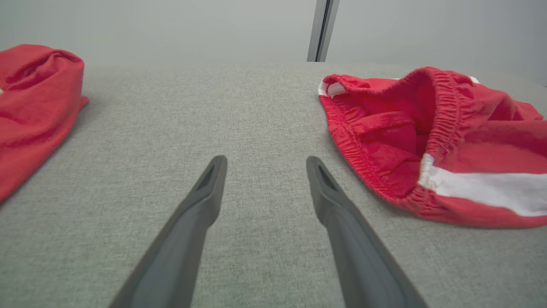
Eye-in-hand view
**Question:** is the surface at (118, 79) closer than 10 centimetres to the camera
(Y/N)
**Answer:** N

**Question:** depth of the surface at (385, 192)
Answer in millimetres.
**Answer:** 152 millimetres

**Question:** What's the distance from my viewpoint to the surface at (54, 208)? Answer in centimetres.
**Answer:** 14.0 centimetres

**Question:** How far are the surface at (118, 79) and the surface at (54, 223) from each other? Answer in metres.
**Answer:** 0.221 metres

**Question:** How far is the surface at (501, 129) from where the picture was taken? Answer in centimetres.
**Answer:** 15.5 centimetres

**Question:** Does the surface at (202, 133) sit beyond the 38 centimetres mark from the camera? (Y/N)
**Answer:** N

